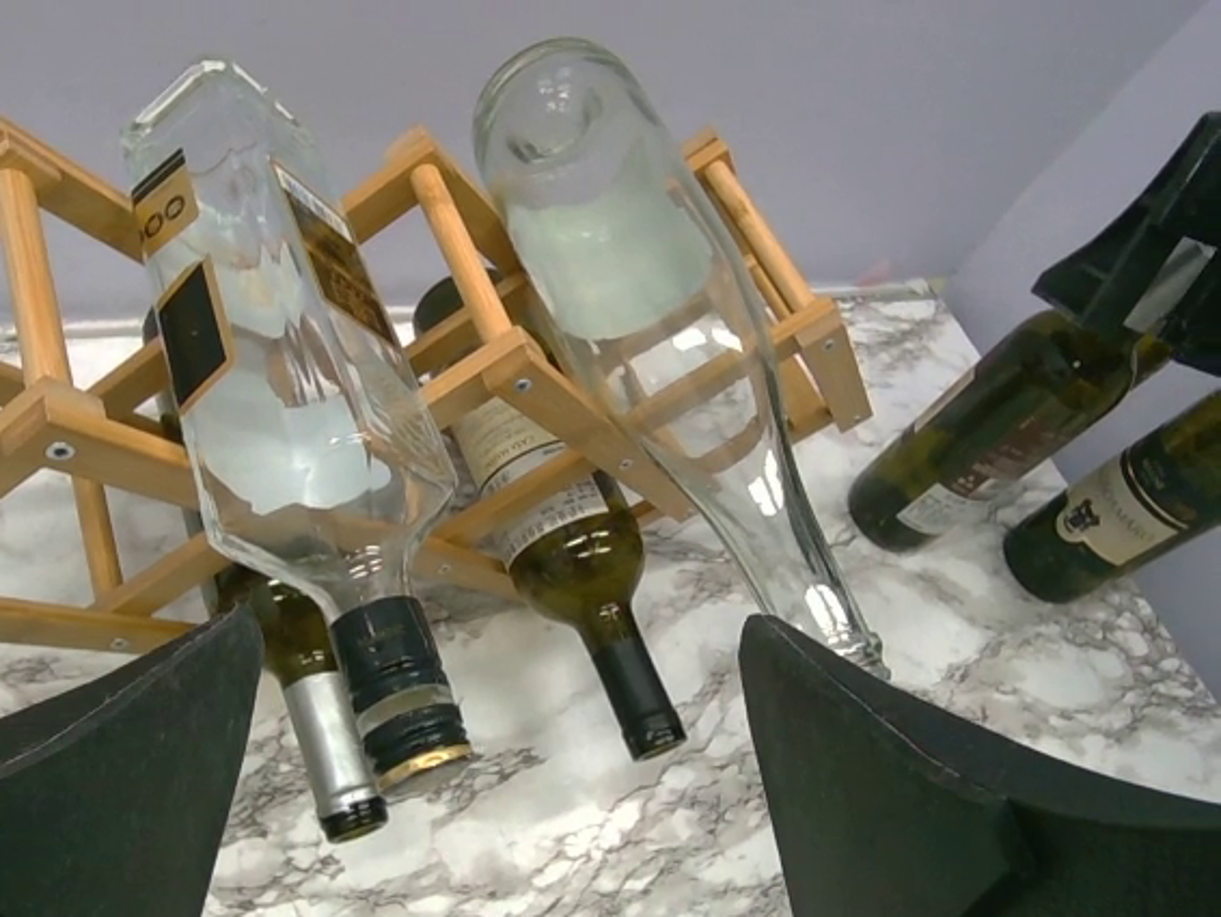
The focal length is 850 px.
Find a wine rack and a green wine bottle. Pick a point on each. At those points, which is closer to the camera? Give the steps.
Wine rack: at (87, 432), depth ~ 24.3 cm
Green wine bottle: at (1150, 497), depth ~ 55.9 cm
Comparison: 24.3 < 55.9
Answer: wine rack
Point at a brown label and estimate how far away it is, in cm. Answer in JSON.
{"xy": [337, 259], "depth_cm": 29.9}
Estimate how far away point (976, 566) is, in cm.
65.8
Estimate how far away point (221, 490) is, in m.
0.26
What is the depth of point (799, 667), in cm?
11.9
